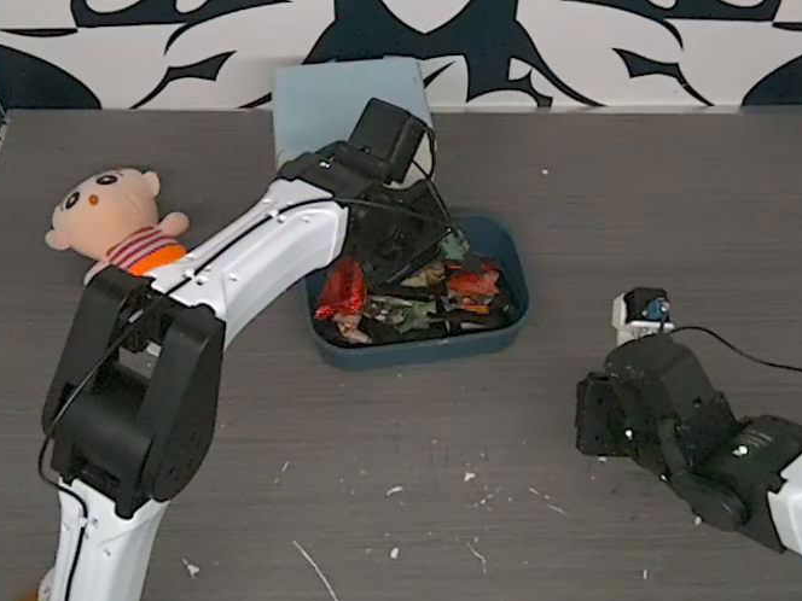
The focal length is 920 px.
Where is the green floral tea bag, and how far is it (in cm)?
(425, 315), 96.9 cm
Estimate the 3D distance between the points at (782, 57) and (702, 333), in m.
0.58
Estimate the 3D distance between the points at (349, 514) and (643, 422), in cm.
33.6
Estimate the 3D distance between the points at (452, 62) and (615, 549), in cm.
63.2
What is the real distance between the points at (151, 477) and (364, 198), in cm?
26.8
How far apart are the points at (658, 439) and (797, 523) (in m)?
0.11
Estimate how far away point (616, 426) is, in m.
0.77
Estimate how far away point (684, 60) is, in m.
1.21
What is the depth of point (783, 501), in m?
0.58
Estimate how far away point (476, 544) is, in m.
0.87
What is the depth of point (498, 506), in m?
0.90
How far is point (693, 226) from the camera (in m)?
1.12
